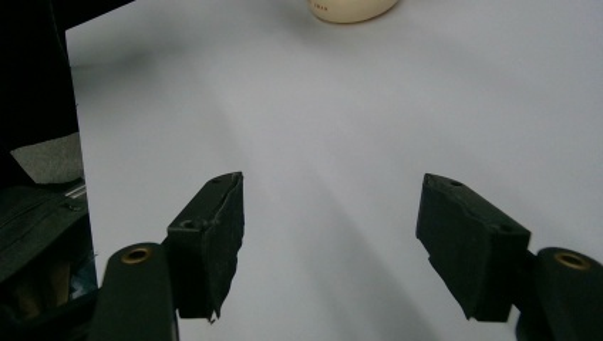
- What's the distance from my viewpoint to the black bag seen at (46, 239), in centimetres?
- Roughly 30cm from the viewpoint.
